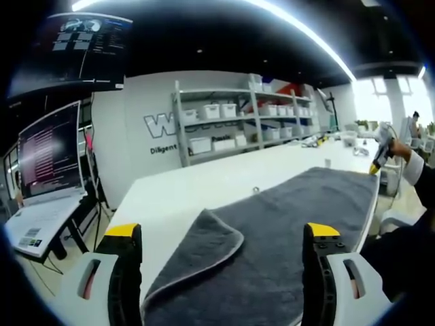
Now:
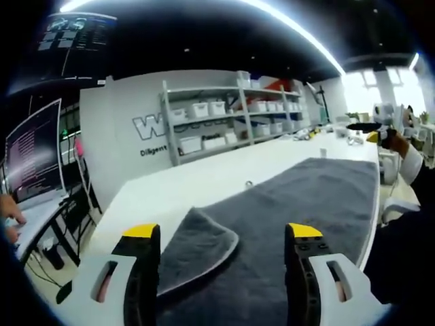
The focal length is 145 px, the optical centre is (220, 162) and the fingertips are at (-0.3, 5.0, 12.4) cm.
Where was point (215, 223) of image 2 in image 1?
[224, 224]
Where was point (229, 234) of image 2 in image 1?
[236, 234]
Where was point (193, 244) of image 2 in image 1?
[204, 241]
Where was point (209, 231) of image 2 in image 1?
[218, 231]
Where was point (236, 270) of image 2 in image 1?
[239, 265]
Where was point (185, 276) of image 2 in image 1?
[198, 267]
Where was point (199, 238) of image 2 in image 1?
[209, 236]
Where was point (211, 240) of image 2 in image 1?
[219, 239]
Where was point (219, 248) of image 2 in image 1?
[227, 245]
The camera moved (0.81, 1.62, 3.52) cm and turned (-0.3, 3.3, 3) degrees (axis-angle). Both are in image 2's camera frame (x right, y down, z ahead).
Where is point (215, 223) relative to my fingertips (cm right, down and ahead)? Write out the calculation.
In image 1: (224, 224)
Lens distortion: small
Corrected for the turn = (224, 224) rotated by (0.3, -3.3, -3) degrees = (219, 223)
Shift in x = 219 - 215 = 4 px, too small to triangulate
Depth by eye ≈ 24.5 cm
Right of the camera ≈ -0.9 cm
Down from the camera ≈ 11.0 cm
Offset = (right, down, depth) - fingertips = (-0.9, 11.0, 24.5) - (-0.3, 5.0, 12.4) = (-0.6, 6.0, 12.1) cm
Between the fingers? no
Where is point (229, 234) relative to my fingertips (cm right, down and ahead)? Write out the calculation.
In image 1: (236, 234)
Lens distortion: small
Corrected for the turn = (236, 234) rotated by (0.3, -3.3, -3) degrees = (231, 232)
Shift in x = 231 - 229 = 2 px, too small to triangulate
Depth by eye ≈ 20.9 cm
Right of the camera ≈ 1.5 cm
Down from the camera ≈ 11.4 cm
Offset = (right, down, depth) - fingertips = (1.5, 11.4, 20.9) - (-0.3, 5.0, 12.4) = (1.8, 6.4, 8.5) cm
Between the fingers? no
